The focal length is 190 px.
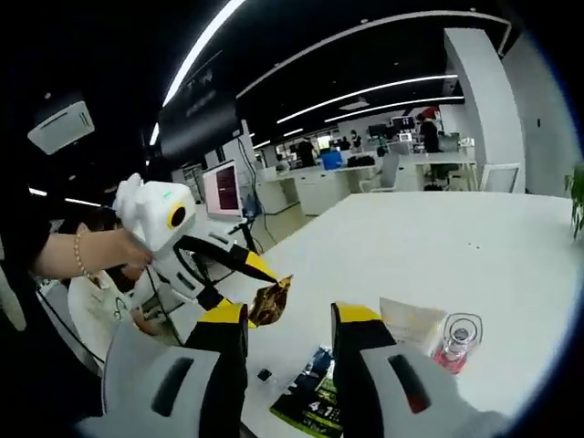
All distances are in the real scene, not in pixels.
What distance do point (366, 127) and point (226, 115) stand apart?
542.1 cm

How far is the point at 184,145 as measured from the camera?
2.328ft

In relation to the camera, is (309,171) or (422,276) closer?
(422,276)

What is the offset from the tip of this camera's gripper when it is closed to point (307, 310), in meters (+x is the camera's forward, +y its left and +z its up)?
(0.264, -0.028, -0.145)

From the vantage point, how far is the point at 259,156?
549.4 cm

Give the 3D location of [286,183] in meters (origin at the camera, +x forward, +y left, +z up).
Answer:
(3.976, 0.050, 0.748)

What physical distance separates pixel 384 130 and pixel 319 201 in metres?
3.224

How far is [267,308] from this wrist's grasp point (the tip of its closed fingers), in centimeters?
8.4

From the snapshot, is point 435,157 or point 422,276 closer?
point 422,276

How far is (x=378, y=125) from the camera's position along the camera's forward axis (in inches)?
172.86

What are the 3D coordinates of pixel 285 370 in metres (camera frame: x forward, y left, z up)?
(0.257, 0.007, -0.257)

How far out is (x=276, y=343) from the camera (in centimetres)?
32.1

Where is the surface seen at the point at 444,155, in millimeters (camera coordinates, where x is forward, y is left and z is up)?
(2130, -2389, 988)

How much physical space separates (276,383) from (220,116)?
2.377ft

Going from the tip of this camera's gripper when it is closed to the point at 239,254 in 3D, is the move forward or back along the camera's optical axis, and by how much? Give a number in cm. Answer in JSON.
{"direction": "forward", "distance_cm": 9.9}

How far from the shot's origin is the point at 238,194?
0.713 metres

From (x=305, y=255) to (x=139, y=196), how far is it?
1.810 feet

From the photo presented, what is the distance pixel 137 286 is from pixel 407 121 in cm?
589.3

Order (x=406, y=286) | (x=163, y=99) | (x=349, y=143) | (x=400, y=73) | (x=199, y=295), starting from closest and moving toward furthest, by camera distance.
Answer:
(x=199, y=295), (x=406, y=286), (x=163, y=99), (x=400, y=73), (x=349, y=143)

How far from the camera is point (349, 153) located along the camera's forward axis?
3003mm

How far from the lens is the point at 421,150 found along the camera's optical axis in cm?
311.7

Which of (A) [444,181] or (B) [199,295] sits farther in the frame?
(A) [444,181]

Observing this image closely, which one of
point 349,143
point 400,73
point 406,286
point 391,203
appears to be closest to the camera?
point 406,286

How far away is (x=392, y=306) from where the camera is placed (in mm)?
130

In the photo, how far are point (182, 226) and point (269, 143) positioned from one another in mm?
5786

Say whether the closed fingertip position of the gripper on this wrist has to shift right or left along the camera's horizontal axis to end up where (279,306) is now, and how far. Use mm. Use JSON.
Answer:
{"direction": "left", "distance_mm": 22}

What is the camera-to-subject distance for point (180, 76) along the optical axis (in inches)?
68.33
